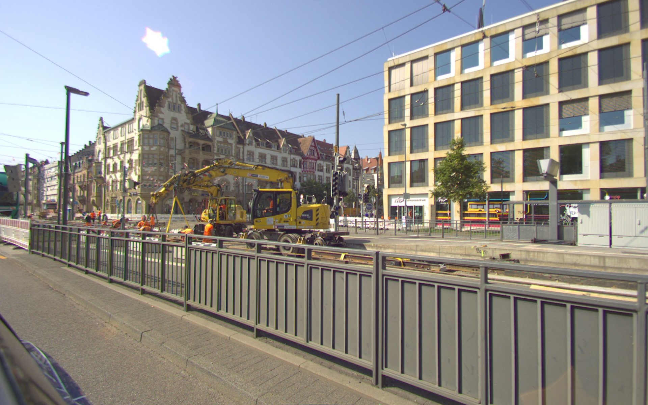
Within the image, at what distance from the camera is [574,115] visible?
28.4 metres

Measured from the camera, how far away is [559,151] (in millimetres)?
29067

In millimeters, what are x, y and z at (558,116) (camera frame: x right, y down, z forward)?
(20688, -7120, 29123)

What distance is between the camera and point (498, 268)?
35.1 ft

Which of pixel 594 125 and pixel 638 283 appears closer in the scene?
pixel 638 283

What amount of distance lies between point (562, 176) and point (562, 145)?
251 centimetres

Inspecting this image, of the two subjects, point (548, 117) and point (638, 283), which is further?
point (548, 117)

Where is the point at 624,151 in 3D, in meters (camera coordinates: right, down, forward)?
(23.77, -3.75, 26.19)

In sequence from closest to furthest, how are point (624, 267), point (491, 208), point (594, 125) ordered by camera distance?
point (624, 267) → point (594, 125) → point (491, 208)

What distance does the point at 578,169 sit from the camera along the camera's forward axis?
92.3ft

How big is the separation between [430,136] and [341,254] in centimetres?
2599

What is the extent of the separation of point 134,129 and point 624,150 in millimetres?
69067

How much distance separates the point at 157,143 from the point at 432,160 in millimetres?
46125

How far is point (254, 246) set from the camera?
54.4 feet

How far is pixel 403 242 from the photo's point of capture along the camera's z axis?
16336 millimetres

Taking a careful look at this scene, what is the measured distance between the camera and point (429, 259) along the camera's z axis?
12122 millimetres

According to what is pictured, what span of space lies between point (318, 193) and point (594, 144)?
56.8 metres

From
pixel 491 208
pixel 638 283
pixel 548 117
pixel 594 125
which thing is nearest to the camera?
pixel 638 283

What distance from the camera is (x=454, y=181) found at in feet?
88.6

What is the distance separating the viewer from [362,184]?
1192 inches

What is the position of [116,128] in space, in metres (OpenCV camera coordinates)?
(-41.16, -14.35, 68.34)

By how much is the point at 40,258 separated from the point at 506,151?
113ft

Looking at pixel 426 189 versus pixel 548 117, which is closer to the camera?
pixel 548 117
